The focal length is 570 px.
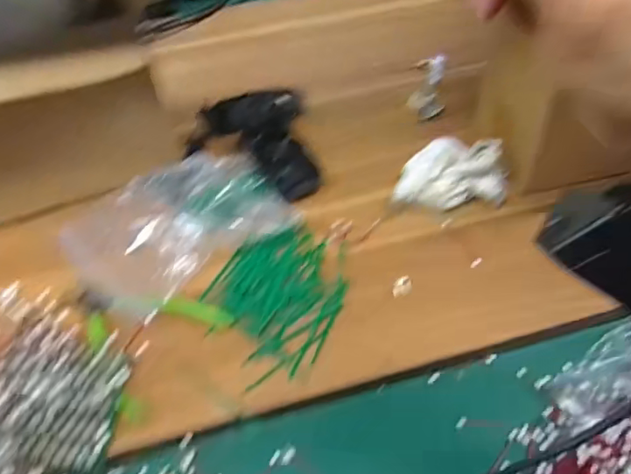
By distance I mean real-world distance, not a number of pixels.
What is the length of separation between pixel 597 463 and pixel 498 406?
0.08 meters

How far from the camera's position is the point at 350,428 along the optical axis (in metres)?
0.48

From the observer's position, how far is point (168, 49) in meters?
0.72

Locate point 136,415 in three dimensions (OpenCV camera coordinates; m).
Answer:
(-0.138, 0.139, 0.446)

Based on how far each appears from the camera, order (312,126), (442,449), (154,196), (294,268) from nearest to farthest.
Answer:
1. (442,449)
2. (294,268)
3. (154,196)
4. (312,126)

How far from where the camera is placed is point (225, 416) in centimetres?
44.2

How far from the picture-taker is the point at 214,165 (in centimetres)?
58.3

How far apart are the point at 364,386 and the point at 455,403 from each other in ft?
0.25

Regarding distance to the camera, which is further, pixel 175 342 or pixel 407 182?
pixel 407 182

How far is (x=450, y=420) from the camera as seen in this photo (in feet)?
1.47

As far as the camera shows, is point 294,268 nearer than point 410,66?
Yes

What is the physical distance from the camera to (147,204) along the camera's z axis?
56.2 cm

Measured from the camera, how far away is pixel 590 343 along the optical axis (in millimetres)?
477

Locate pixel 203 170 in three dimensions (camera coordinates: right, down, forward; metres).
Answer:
(-0.111, -0.066, 0.577)

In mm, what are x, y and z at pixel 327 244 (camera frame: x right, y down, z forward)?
(12, 8, 538)

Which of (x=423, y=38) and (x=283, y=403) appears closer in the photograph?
(x=283, y=403)

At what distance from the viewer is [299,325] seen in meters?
0.48

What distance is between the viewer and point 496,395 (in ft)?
1.50

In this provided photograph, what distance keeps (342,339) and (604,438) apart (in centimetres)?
21.6

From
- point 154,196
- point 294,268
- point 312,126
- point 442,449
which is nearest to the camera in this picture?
point 442,449

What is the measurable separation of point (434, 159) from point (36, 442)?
398 mm

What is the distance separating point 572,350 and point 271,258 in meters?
0.28

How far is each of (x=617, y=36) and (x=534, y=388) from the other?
0.36 metres
